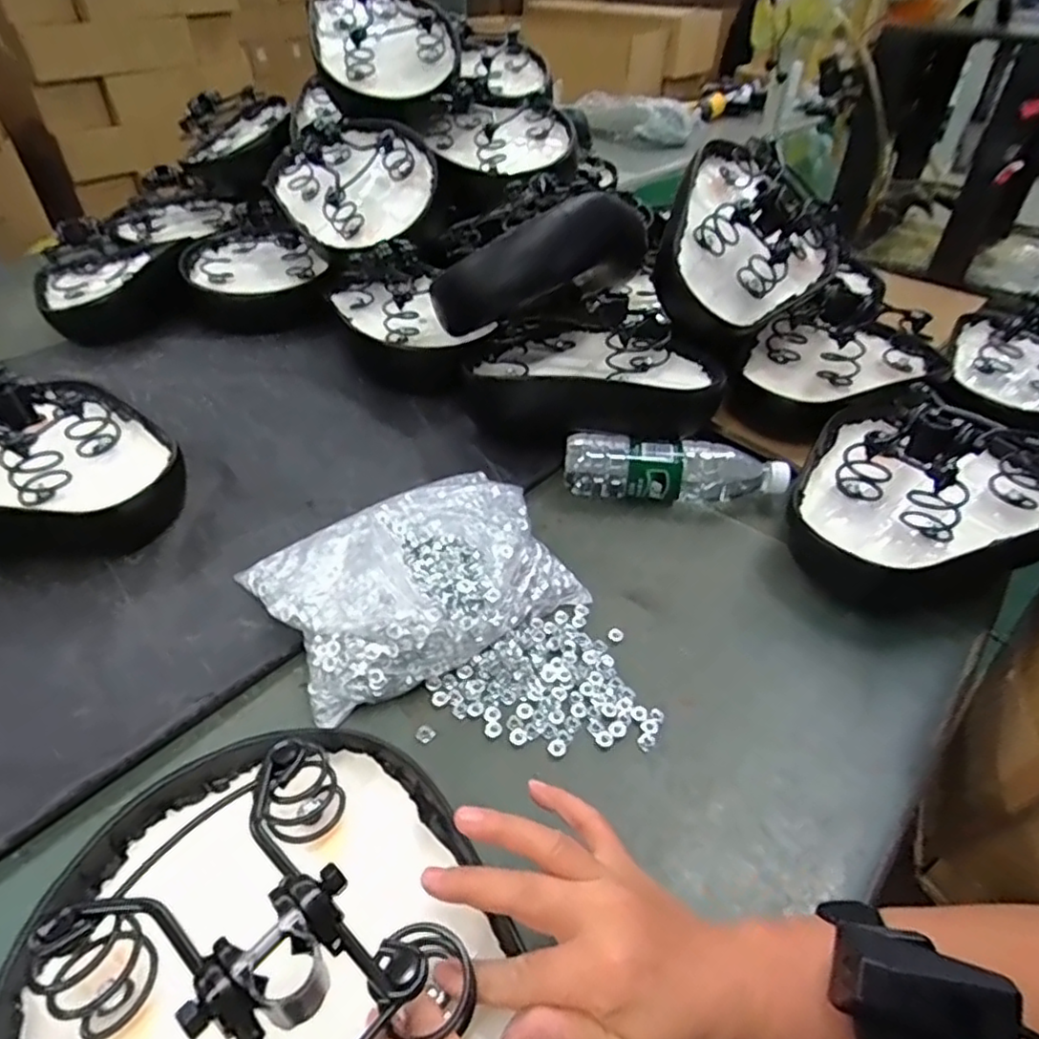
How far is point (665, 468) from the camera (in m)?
0.659
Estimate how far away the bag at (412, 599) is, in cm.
57.1
